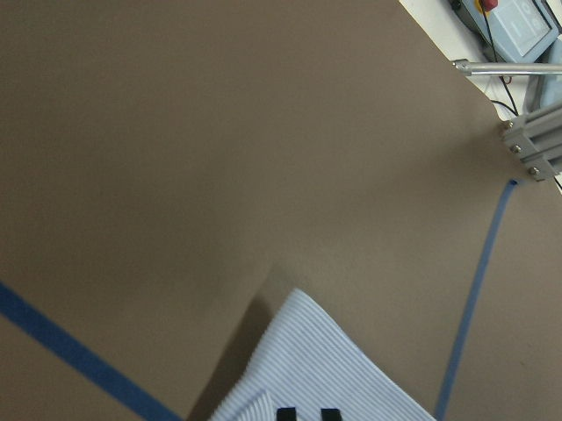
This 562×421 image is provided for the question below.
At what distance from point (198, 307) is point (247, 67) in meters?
0.169

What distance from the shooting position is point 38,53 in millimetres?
221

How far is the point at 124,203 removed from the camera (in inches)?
8.78

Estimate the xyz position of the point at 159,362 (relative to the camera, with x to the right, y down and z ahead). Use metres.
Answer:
(-0.063, 0.077, 0.210)

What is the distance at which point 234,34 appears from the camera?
0.955 ft

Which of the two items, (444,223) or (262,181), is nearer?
(262,181)

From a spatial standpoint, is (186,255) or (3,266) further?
(186,255)

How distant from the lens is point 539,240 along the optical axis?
41.3cm

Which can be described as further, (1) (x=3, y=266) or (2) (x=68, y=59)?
(2) (x=68, y=59)

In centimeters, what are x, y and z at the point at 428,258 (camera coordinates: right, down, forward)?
(11.7, 3.6, 32.6)

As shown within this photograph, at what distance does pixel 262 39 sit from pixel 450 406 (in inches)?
11.83

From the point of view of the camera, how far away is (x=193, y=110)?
0.259m

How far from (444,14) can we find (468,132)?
0.338 m

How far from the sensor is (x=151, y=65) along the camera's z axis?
253 mm

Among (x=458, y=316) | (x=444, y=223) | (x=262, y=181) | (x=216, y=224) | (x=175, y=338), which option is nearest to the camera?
(x=175, y=338)

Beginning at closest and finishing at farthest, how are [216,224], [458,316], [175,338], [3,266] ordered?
[3,266] → [175,338] → [216,224] → [458,316]

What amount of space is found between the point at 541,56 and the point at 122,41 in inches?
29.79

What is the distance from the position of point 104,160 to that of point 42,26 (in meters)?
0.083

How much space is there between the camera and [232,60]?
0.284 m

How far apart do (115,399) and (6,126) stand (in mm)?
146

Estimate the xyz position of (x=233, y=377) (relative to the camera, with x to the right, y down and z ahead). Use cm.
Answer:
(-2.7, 9.2, 22.7)

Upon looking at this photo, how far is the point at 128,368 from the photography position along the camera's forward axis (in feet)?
0.663

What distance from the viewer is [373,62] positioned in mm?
359
